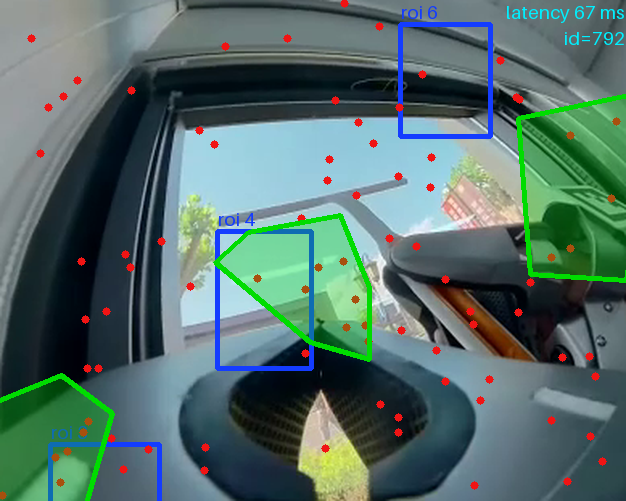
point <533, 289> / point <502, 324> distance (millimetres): 29
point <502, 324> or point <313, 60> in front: point <502, 324>
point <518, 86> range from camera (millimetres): 420
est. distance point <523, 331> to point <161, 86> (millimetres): 450
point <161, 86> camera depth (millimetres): 254
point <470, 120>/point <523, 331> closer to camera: point <523, 331>
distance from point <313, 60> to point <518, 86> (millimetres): 566
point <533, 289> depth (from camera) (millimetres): 111
